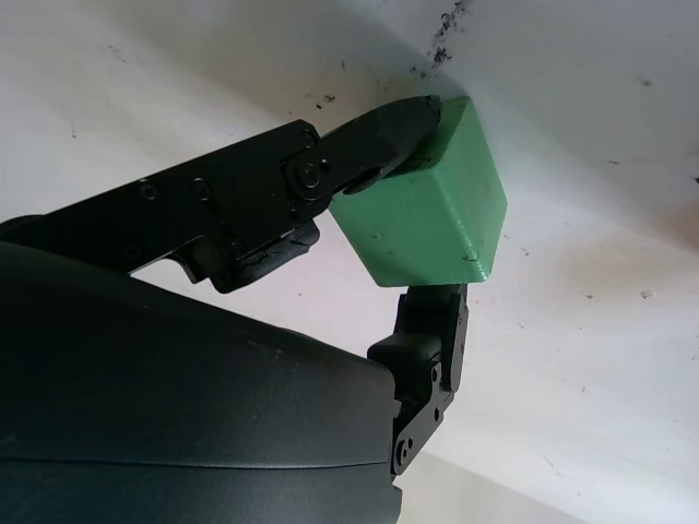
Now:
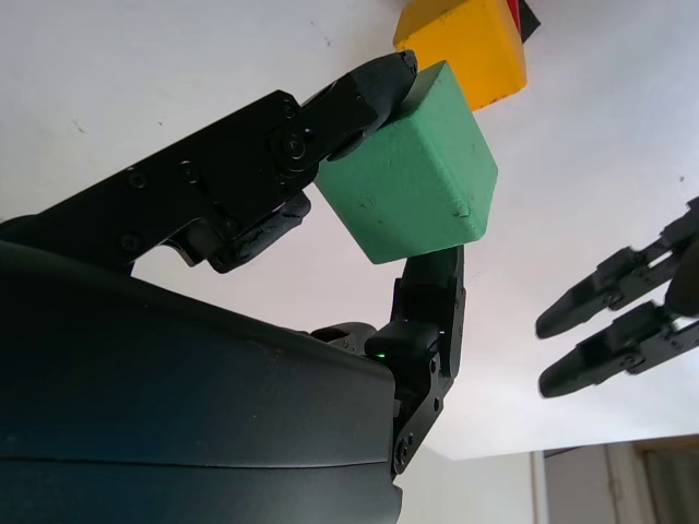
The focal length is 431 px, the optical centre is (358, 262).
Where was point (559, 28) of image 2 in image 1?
out of view
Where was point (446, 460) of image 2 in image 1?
out of view
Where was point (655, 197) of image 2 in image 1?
out of view
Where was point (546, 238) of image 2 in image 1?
out of view
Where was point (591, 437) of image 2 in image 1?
out of view
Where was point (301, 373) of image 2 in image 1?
on the gripper
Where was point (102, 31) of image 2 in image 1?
hidden
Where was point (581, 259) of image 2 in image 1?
out of view
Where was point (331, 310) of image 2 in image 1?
[488, 432]
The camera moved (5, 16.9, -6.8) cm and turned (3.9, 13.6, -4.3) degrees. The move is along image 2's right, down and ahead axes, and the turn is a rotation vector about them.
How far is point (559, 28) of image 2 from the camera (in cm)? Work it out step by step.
In image 1: out of view, so can't triangulate
Depth ≈ 26.0 cm
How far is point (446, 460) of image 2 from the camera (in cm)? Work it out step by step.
In image 1: out of view, so can't triangulate
Depth ≈ 83.1 cm
